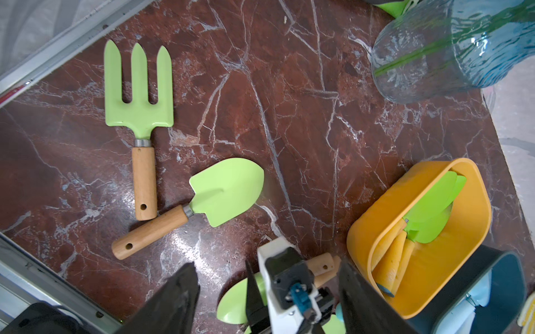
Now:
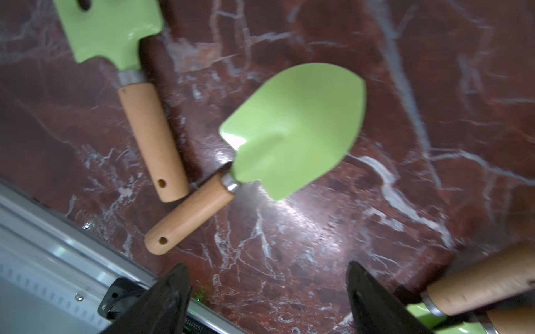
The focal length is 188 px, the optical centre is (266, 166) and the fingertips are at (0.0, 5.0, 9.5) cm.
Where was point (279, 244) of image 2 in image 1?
[209, 260]
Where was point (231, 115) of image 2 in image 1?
[198, 173]
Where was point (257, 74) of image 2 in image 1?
[215, 156]
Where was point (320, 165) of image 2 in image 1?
[241, 207]
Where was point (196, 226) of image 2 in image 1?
[157, 239]
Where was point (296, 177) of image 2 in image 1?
[226, 214]
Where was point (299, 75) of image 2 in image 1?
[237, 162]
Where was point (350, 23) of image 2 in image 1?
[260, 146]
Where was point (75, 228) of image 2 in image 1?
[12, 246]
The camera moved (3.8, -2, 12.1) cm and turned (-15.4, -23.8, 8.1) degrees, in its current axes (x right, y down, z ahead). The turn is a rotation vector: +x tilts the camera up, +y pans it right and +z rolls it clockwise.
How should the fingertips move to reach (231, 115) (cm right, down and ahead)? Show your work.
Same point in image 1: (198, 173)
Lens distortion: small
Corrected for the turn = (198, 173) rotated by (15.4, 23.8, -8.1) degrees = (277, 126)
Parallax in x = 277 - 231 = 46 px
Pixels from centre = 277 - 266 = 11 px
Depth = (focal length * move right - pixels from centre * move ahead) / parallax = (188 * 3.8 - 11 * 12.1) / 46 = (714.4 - 133.1) / 46 = 581.3 / 46 = 12.6 cm
Right of the camera ~ -2.3 cm
Down from the camera ~ -3.2 cm
Offset = (right, down, depth) - fingertips = (-2.3, -3.2, 12.6) - (0.0, 5.0, 9.5) = (-2.3, -8.2, 3.1) cm
Between the fingers? no
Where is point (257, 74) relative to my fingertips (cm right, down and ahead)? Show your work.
Same point in image 1: (215, 156)
Lens distortion: small
Corrected for the turn = (215, 156) rotated by (15.4, 23.8, -8.1) degrees = (290, 106)
Parallax in x = 290 - 257 = 33 px
Pixels from centre = 290 - 266 = 24 px
Depth = (focal length * move right - pixels from centre * move ahead) / parallax = (188 * 3.8 - 24 * 12.1) / 33 = (714.4 - 290.4) / 33 = 424 / 33 = 12.8 cm
Right of the camera ~ -0.6 cm
Down from the camera ~ -5.9 cm
Offset = (right, down, depth) - fingertips = (-0.6, -5.9, 12.8) - (0.0, 5.0, 9.5) = (-0.6, -10.9, 3.3) cm
Between the fingers? no
